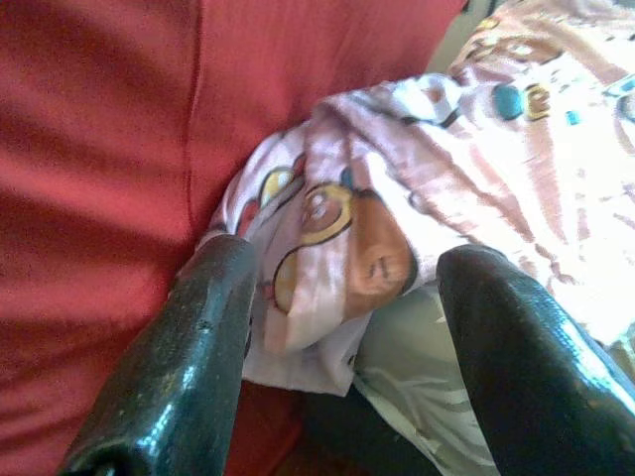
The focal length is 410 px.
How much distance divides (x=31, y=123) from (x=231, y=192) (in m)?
0.215

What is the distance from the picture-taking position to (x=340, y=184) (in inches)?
15.84

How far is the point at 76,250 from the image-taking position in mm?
268

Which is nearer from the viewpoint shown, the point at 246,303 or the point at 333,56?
the point at 246,303

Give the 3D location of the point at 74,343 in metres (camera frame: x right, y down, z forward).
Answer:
(-0.186, 0.079, 0.302)

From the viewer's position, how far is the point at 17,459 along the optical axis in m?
0.320

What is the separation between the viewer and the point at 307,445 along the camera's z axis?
2.239 feet

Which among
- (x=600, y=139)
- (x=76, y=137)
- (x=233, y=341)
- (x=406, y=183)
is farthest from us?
(x=600, y=139)

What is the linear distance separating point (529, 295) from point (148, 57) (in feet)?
0.793

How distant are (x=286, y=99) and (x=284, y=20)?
109 mm

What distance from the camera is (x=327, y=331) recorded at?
347mm

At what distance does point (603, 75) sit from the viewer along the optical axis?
29.67 inches

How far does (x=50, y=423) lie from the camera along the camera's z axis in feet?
1.082

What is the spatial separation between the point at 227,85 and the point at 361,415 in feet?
1.383

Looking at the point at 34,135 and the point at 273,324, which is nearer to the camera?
the point at 34,135

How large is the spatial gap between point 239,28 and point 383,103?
0.219 m

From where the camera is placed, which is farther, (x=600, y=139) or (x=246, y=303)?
(x=600, y=139)

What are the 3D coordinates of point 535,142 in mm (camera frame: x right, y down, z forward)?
(253, -115, 463)

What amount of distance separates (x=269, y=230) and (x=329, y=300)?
4.39 inches

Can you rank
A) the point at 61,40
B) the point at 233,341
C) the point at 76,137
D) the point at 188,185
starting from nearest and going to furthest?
the point at 233,341 < the point at 61,40 < the point at 76,137 < the point at 188,185

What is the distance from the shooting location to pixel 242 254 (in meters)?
0.091

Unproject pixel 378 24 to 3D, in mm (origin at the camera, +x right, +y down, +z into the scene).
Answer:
(72, -262, 479)

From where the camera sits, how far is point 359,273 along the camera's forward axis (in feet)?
1.137
